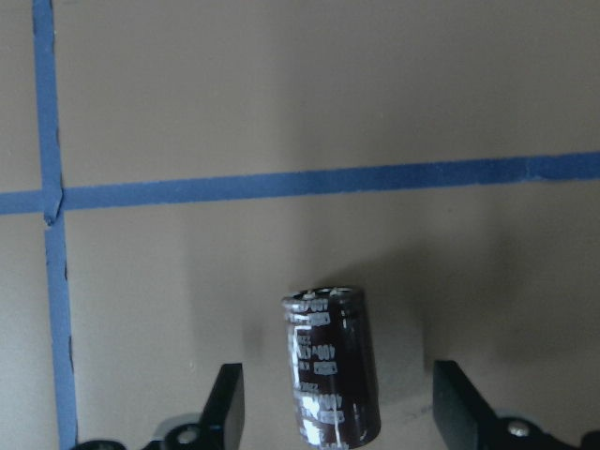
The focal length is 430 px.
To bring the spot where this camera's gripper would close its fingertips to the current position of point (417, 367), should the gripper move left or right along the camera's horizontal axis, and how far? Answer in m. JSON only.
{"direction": "right", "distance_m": 0.032}

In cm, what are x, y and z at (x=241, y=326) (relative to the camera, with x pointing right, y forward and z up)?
(-2.6, 17.9, -4.2)

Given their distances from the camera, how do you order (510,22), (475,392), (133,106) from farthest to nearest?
(133,106) > (510,22) > (475,392)

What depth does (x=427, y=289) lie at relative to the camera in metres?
0.168

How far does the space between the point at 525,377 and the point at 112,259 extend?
0.569ft

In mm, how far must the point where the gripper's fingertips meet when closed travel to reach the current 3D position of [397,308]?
37

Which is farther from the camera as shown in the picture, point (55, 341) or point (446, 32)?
point (55, 341)

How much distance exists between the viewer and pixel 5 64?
192 millimetres

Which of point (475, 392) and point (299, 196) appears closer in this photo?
point (475, 392)

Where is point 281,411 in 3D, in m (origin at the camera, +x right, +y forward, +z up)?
(-0.009, 0.178, -0.077)

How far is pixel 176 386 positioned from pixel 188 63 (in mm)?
136

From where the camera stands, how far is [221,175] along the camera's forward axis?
0.179 meters

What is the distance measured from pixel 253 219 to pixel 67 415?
0.121 m

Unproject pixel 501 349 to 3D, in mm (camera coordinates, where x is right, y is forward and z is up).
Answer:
(75, 165, -48)

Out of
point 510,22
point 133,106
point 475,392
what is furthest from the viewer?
point 133,106

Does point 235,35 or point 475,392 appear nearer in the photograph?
point 475,392

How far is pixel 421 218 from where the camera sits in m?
0.168

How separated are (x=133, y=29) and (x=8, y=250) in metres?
0.112

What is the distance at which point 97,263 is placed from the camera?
0.188 metres

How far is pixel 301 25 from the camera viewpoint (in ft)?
0.569

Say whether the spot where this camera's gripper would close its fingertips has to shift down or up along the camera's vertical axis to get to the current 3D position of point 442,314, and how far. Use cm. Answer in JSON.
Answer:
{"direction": "up", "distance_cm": 2.4}

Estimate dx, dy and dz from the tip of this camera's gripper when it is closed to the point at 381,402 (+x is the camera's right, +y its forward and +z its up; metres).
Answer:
(0.019, 0.011, -0.012)

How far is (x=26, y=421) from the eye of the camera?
19.4 cm

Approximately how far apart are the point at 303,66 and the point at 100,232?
0.363ft

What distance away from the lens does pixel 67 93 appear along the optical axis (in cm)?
18.8

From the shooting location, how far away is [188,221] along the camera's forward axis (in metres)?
0.181

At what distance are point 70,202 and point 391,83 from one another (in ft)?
0.474
